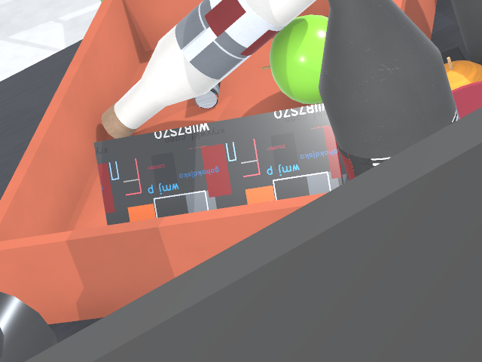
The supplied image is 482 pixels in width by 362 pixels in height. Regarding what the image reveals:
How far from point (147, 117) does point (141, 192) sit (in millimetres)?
189

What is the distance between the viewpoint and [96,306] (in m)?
1.07

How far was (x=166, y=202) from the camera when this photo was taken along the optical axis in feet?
3.48

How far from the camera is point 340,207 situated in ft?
1.73

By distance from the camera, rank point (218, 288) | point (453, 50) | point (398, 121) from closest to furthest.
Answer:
1. point (218, 288)
2. point (398, 121)
3. point (453, 50)

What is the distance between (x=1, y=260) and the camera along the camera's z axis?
1059 mm

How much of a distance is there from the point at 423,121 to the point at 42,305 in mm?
370

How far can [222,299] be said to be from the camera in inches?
20.19

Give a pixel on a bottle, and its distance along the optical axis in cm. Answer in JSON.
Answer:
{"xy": [199, 56], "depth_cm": 118.0}

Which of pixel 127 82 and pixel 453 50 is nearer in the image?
pixel 453 50

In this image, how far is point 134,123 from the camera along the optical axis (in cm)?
124.8

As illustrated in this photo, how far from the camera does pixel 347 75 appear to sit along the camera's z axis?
2.741 feet

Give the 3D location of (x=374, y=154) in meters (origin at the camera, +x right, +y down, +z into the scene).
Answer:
(0.079, -0.015, 0.855)

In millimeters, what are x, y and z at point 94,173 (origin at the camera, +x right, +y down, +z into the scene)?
(-126, -7, 1243)

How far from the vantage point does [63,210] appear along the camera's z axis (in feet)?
3.89

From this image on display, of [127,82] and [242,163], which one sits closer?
[242,163]

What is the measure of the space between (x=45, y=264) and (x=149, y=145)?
0.12m

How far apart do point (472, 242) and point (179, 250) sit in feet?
1.60
